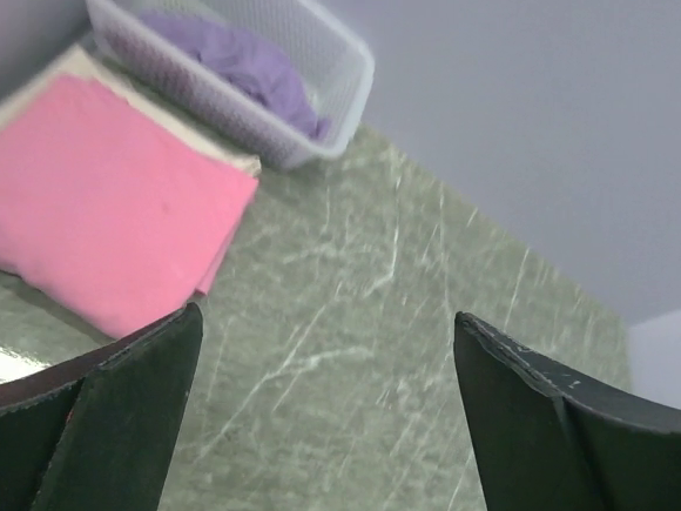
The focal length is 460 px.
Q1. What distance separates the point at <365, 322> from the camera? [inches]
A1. Approximately 24.3 in.

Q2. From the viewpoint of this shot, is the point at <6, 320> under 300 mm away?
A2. No.

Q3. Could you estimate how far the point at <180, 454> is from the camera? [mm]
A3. The point at <180, 454> sits about 428 mm away.

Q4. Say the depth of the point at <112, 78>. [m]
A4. It's 0.534 m away.

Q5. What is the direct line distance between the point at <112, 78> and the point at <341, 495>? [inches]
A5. roughly 21.2 in

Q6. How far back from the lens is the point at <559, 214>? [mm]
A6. 856 mm, roughly.

